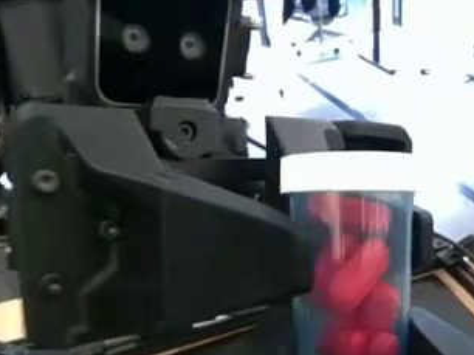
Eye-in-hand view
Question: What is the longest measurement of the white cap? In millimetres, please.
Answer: 25 millimeters.

